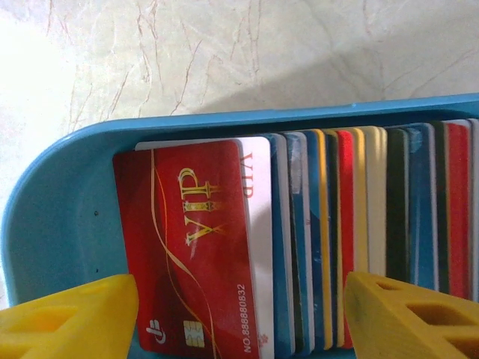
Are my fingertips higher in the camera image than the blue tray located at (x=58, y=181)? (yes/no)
No.
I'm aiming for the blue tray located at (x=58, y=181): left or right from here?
Left.
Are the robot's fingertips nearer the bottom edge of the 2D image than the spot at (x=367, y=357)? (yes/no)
No.
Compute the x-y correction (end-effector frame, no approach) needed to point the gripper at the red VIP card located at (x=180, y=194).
Left 2 centimeters and up 2 centimeters.
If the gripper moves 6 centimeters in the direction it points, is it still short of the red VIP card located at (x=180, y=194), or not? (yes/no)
No.
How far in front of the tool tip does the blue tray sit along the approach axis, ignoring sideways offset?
2 centimeters.
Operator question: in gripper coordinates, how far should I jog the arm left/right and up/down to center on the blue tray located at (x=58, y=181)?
Left 6 centimeters and up 3 centimeters.
